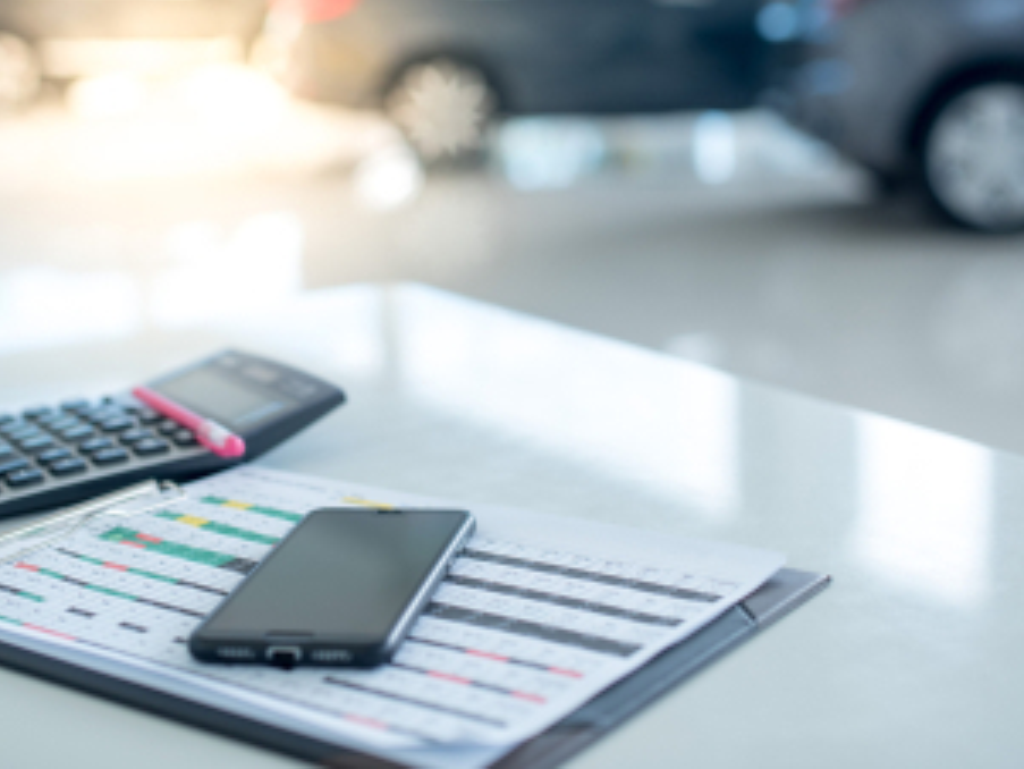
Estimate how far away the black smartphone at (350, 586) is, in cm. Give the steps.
Edges: (189, 650), (474, 521)
Actual size across the view ~ 15.7 cm
Apparent size = sqrt((474 - 189)**2 + (650 - 521)**2) = 313 px
Focal length ~ 1690 px
Depth = focal length * actual size / apparent size = 1690 * 15.7 / 313 = 84.8 cm
